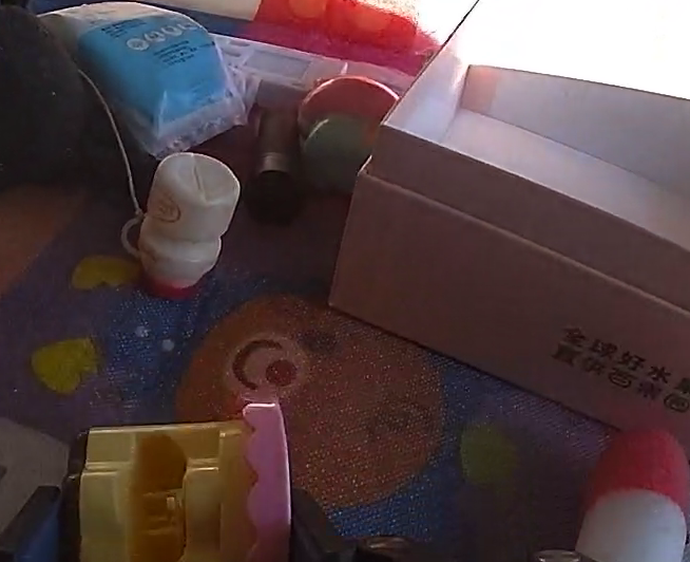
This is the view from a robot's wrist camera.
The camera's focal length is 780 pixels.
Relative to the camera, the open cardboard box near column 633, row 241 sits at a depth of 219 millimetres.
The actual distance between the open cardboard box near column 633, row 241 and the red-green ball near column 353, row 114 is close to 144 millimetres.
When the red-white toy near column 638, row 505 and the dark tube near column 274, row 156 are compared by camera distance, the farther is the dark tube.
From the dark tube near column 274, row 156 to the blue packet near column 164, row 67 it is 58 millimetres.
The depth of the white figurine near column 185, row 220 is 232 millimetres.
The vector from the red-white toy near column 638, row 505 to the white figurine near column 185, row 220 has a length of 152 millimetres.
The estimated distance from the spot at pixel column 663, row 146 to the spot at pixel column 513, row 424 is 214 millimetres.
